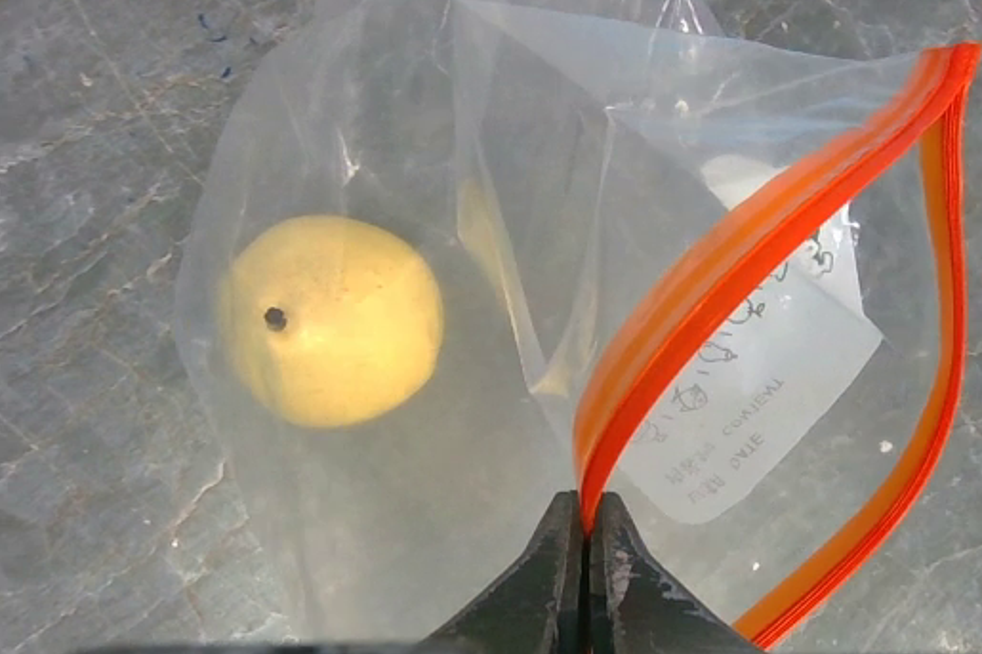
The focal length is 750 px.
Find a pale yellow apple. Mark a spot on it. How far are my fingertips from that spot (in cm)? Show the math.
Where the fingertips would meet: pixel (587, 505), depth ~ 14.9 cm
Pale yellow apple: pixel (336, 319), depth ~ 30.9 cm
Forward = object depth - fingertip depth = 30.9 - 14.9 = 16.0 cm
Right of the fingertips ~ -10.7 cm
Down from the fingertips ~ -5.6 cm
Distance = sqrt(forward**2 + right**2 + down**2) = sqrt(16.0**2 + (-10.7)**2 + (-5.6)**2) = 20.0 cm
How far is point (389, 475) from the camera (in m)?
0.336
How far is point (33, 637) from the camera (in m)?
0.303
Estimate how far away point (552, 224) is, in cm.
34.5
